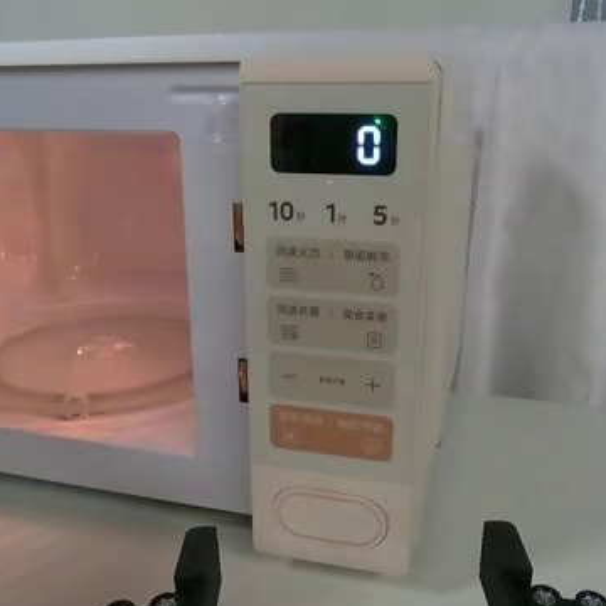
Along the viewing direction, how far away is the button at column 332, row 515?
329 mm
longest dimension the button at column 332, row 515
56 mm
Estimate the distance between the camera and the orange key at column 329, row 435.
315 mm
